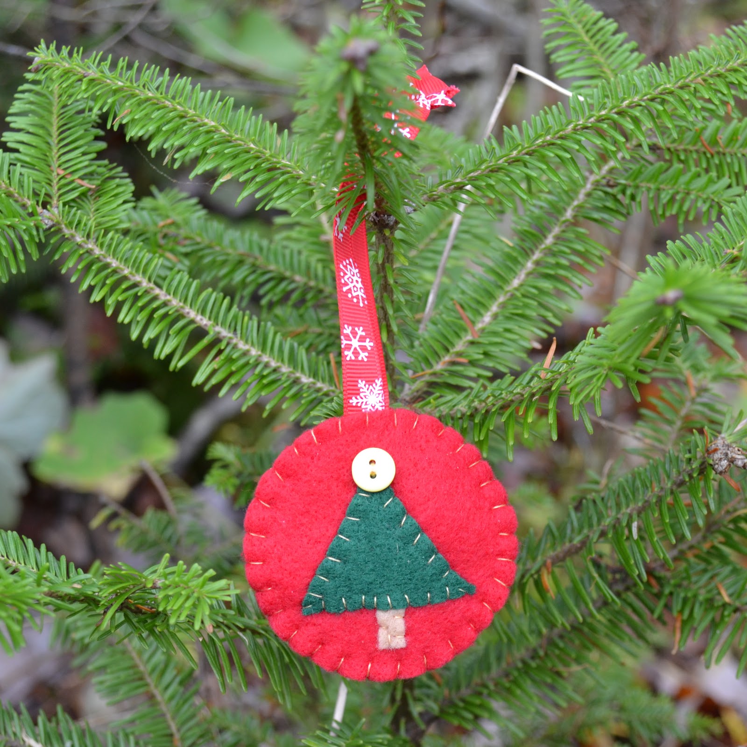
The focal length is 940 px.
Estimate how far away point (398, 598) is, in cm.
24.7
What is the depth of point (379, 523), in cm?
24.8
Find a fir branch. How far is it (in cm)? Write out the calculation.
Location: (182, 123)
Edges: (37, 51), (321, 187)
Apparent size = sqrt((321 - 37)^2 + (187 - 51)^2) = 315 px
Real size ≈ 8.7 cm
Depth = focal length * real size / apparent size = 940 * 8.7 / 315 = 26.0 cm
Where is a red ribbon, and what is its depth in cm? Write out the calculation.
Location: (359, 277)
Edges: (344, 412), (422, 68)
Apparent size = sqrt((422 - 344)^2 + (412 - 68)^2) = 353 px
Real size ≈ 9.9 cm
Depth = focal length * real size / apparent size = 940 * 9.9 / 353 = 26.4 cm
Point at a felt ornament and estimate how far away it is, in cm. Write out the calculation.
Location: (378, 510)
Edges: (378, 680), (418, 70)
Apparent size = sqrt((418 - 378)^2 + (680 - 70)^2) = 611 px
Real size ≈ 16.3 cm
Depth = focal length * real size / apparent size = 940 * 16.3 / 611 = 25.1 cm
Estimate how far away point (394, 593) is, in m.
0.247
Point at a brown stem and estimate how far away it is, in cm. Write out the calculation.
Location: (382, 246)
Edges: (357, 101), (391, 390)
Apparent size = sqrt((391 - 357)^2 + (390 - 101)^2) = 291 px
Real size ≈ 8.1 cm
Depth = focal length * real size / apparent size = 940 * 8.1 / 291 = 26.2 cm
